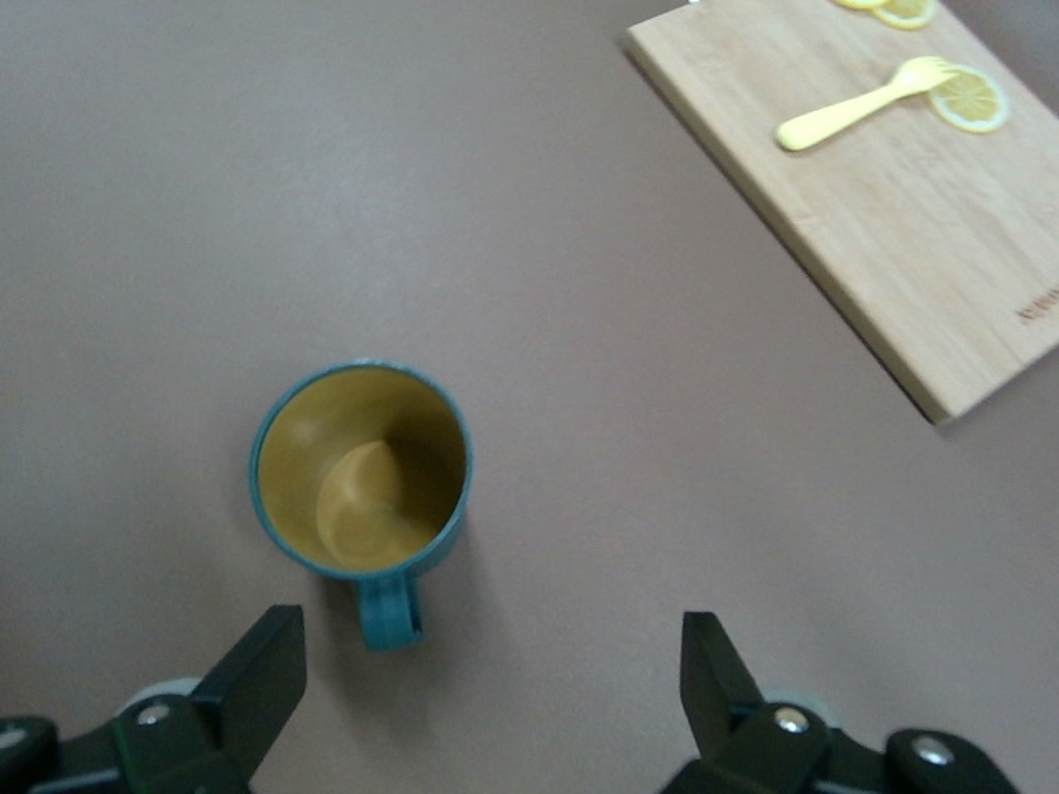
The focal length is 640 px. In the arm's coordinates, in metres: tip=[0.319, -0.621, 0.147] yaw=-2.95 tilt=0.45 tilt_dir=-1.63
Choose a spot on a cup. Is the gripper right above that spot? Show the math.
Cup: pixel (356, 498)
Going straight down, the gripper lands at: (478, 643)
Error right in the image ≈ -0.062 m
Error up in the image ≈ 0.070 m
Image right, in the arm's axes = (cos(yaw), sin(yaw)) = (cos(-2.95), sin(-2.95)) = (-0.982, -0.190)
Image up, in the arm's axes = (-sin(yaw), cos(yaw)) = (0.190, -0.982)
Move = error right * image right + error up * image up = -0.062 * (-0.982, -0.190) + 0.070 * (0.190, -0.982) = (0.074, -0.057) m
Goal = tip + move = (0.319, -0.621) + (0.074, -0.057) = (0.393, -0.678) m
Length of the move = sqrt(0.074^2 + (-0.057)^2) = 0.093 m
Lined up (within 0.02 m)? 0.093 >= 0.02, so no
